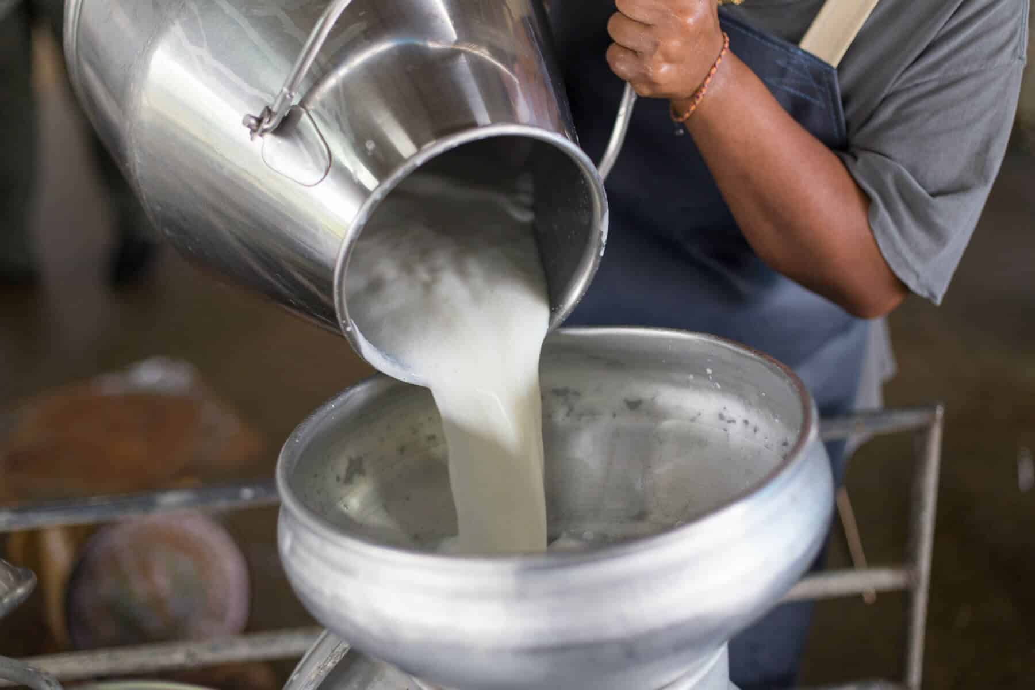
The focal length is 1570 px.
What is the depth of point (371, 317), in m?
1.071
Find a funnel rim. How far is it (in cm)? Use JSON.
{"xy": [554, 558], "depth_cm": 81.1}
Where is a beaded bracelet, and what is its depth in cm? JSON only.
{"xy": [701, 88], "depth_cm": 112.1}
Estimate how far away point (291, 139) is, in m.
0.945
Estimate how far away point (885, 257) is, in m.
1.207
